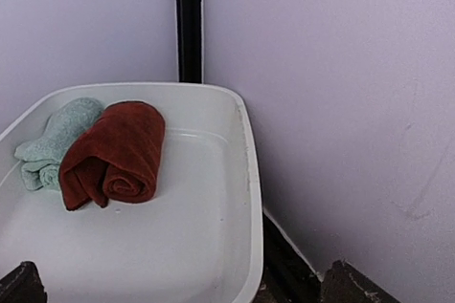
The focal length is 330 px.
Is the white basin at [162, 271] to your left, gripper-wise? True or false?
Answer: True
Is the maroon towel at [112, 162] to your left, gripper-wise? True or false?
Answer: True
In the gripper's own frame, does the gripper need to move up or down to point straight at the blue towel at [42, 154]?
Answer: Down
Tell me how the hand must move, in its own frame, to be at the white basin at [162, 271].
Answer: 1.8 cm left, 15.4 cm down, 12.5 cm forward
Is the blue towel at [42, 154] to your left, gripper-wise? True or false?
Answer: True
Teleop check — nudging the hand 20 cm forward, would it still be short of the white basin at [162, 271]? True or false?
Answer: False
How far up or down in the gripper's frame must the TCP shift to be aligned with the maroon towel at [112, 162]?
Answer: 9.1 cm down
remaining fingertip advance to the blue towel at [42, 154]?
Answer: ~22.8 cm
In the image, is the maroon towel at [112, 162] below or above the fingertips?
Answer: Above
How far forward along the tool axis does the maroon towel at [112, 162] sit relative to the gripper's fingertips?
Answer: ~21.2 cm
